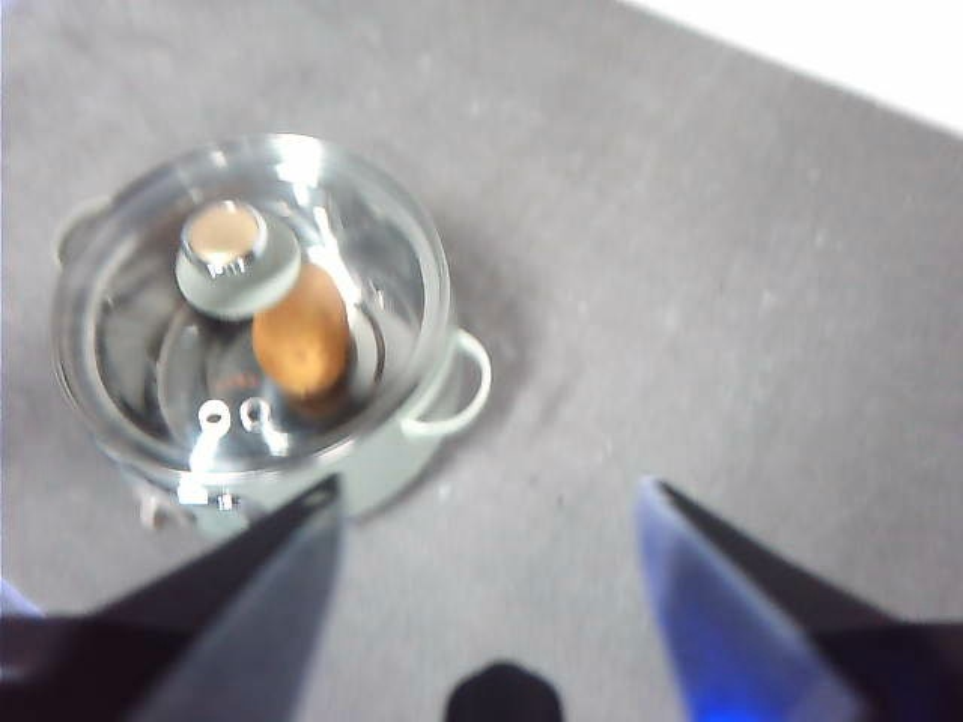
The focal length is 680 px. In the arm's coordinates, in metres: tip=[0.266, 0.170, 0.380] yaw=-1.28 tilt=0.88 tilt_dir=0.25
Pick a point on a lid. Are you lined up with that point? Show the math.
Lid: at (252, 309)
Going straight down, the gripper lands at: (461, 667)
Gap right in the picture ≈ -0.127 m
Gap up in the picture ≈ 0.169 m
Picture right, in the arm's axes = (cos(yaw), sin(yaw)) = (cos(-1.28), sin(-1.28)) = (0.287, -0.958)
Picture up, in the arm's axes = (-sin(yaw), cos(yaw)) = (0.958, 0.287)
Move = gap right * picture right + gap up * picture up = -0.127 * (0.287, -0.958) + 0.169 * (0.958, 0.287) = (0.125, 0.170) m
New position = tip + move = (0.266, 0.170) + (0.125, 0.170) = (0.391, 0.340) m
Length of the move = sqrt(0.125^2 + 0.170^2) = 0.211 m
Lined up (within 0.02 m)? 0.211 >= 0.02, so no
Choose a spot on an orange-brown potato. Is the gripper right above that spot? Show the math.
Orange-brown potato: at (298, 337)
Going straight down, the gripper lands at: (461, 667)
Gap right in the picture ≈ -0.114 m
Gap up in the picture ≈ 0.187 m
Picture right, in the arm's axes = (cos(yaw), sin(yaw)) = (cos(-1.28), sin(-1.28)) = (0.287, -0.958)
Picture up, in the arm's axes = (-sin(yaw), cos(yaw)) = (0.958, 0.287)
Move = gap right * picture right + gap up * picture up = -0.114 * (0.287, -0.958) + 0.187 * (0.958, 0.287) = (0.146, 0.163) m
New position = tip + move = (0.266, 0.170) + (0.146, 0.163) = (0.412, 0.333) m
Length of the move = sqrt(0.146^2 + 0.163^2) = 0.219 m
Lined up (within 0.02 m)? 0.219 >= 0.02, so no
